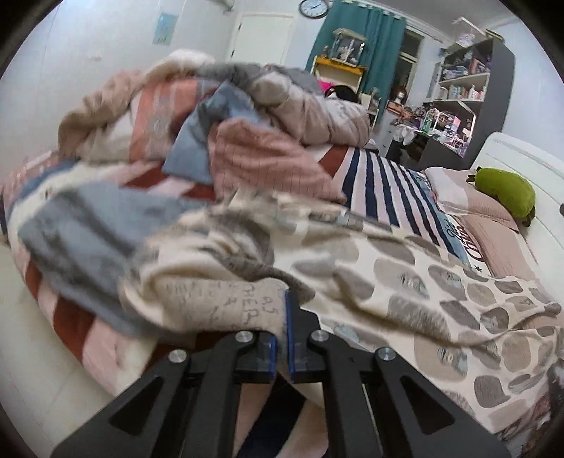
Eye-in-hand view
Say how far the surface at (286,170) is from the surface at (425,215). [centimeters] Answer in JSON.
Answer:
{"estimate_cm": 52.4}
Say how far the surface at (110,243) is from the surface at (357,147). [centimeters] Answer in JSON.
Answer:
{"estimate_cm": 127.4}
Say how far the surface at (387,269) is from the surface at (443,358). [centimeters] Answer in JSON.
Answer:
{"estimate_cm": 17.4}
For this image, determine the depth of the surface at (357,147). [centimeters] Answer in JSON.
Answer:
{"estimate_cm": 113.9}
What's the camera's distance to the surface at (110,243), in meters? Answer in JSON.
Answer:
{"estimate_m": 0.171}
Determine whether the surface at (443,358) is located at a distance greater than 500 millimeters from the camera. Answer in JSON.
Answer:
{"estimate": false}
